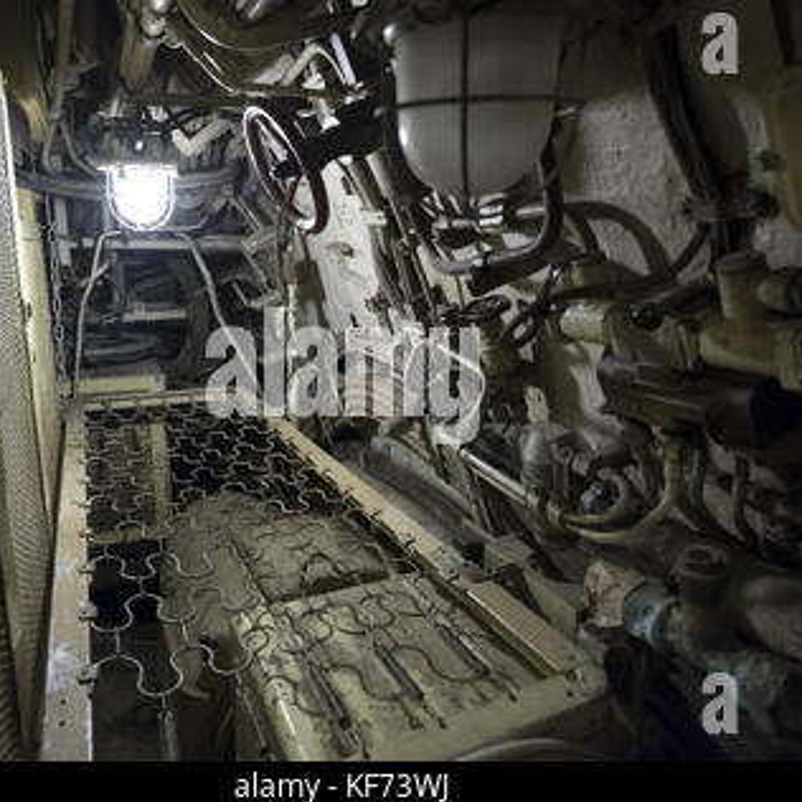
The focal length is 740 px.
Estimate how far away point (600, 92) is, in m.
1.073
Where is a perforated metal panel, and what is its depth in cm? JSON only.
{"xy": [6, 364], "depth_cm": 119.9}
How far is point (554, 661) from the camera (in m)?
1.007
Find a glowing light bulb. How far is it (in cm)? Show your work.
Position in the image: (143, 194)
Edge pixels: (138, 163), (148, 229)
Size in pixels = sqrt((148 - 138)^2 + (229 - 163)^2) = 67 px
Actual size ≈ 18.7 cm
Depth = focal length * actual size / size in pixels = 740 * 18.7 / 67 = 206.5 cm
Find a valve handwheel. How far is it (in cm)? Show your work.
Position in the image: (285, 166)
Edge pixels: (255, 105), (318, 232)
Size in pixels = sqrt((318 - 255)^2 + (232 - 105)^2) = 142 px
Actual size ≈ 23.4 cm
Depth = focal length * actual size / size in pixels = 740 * 23.4 / 142 = 121.9 cm
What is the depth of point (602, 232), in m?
1.167
